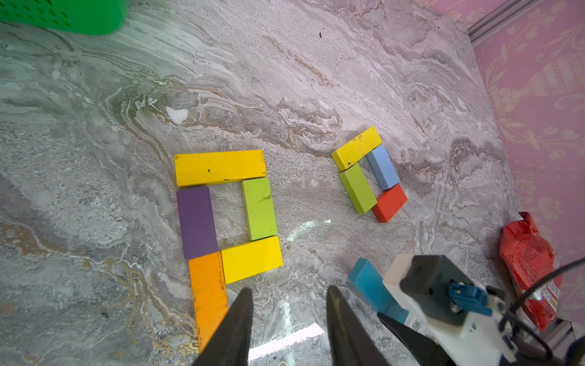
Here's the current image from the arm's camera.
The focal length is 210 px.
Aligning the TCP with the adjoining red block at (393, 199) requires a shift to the right.
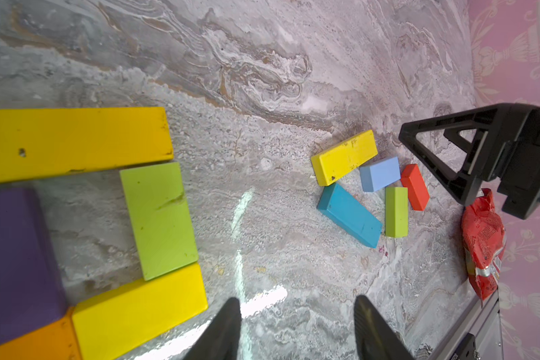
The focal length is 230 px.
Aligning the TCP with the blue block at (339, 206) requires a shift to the right.
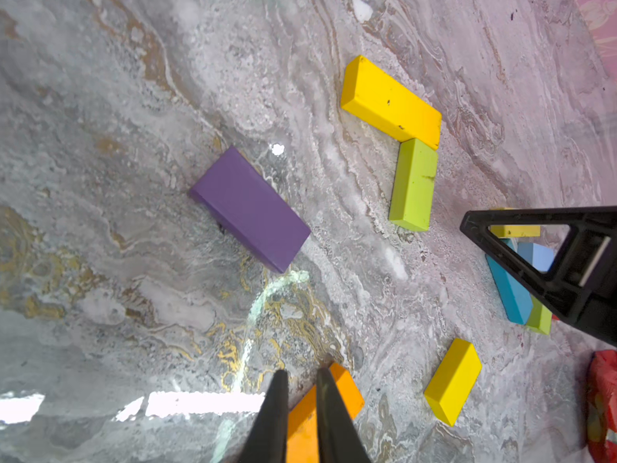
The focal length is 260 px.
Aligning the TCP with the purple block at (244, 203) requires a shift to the left.
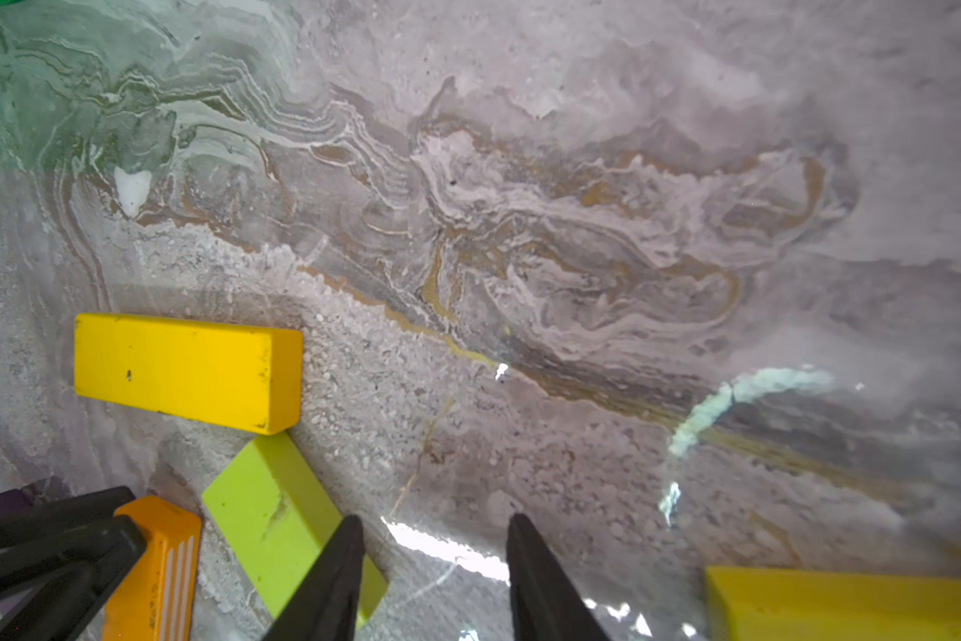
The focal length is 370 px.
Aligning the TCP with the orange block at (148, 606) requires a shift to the left.
